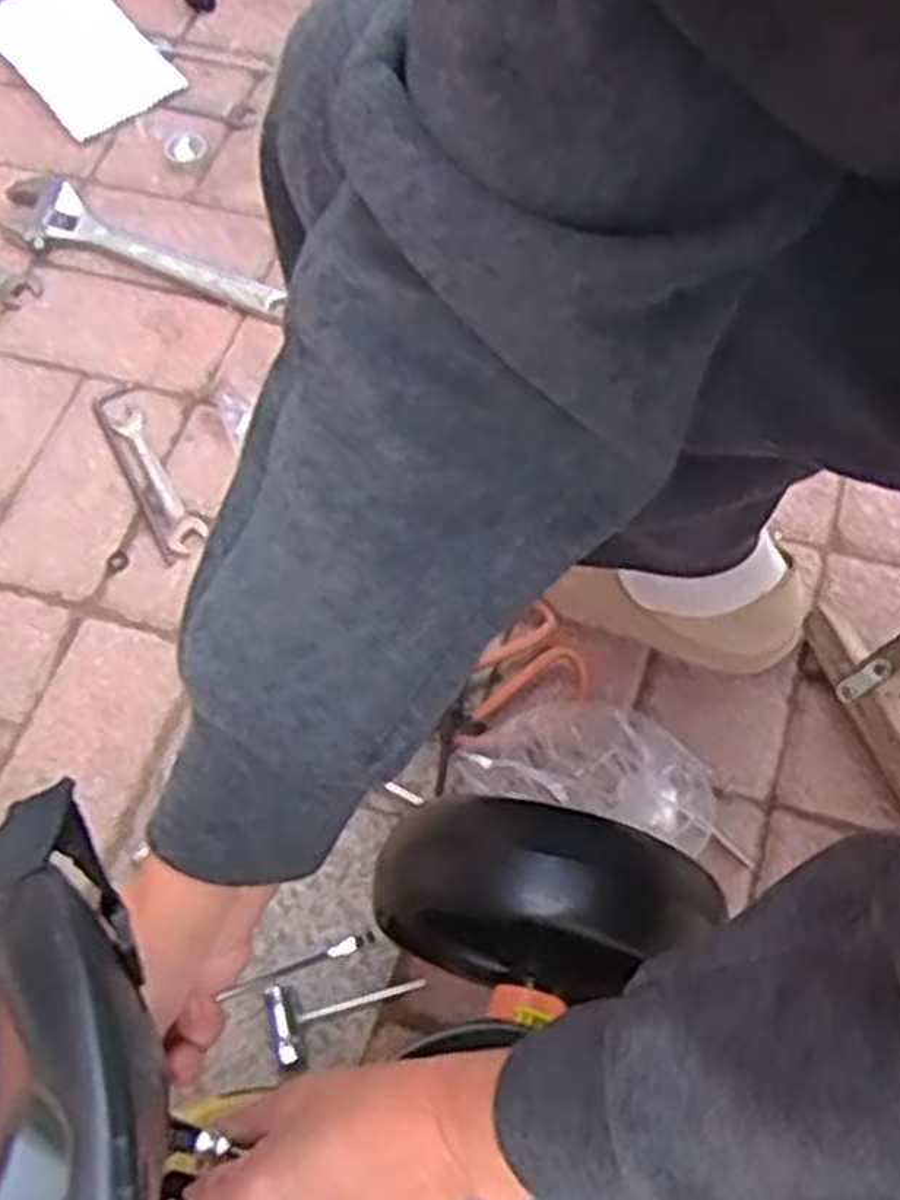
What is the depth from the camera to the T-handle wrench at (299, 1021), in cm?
68.6
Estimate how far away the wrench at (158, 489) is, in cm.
86.9
